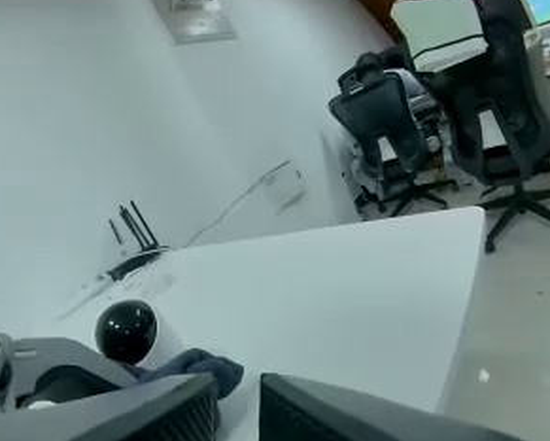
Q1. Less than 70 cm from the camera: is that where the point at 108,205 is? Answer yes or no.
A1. no

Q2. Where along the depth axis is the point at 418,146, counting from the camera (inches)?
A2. 62.5

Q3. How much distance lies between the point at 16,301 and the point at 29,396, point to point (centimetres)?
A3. 104.3

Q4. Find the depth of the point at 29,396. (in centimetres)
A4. 11.5

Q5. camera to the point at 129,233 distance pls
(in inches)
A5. 44.1

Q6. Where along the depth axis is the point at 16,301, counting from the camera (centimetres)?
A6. 77.0

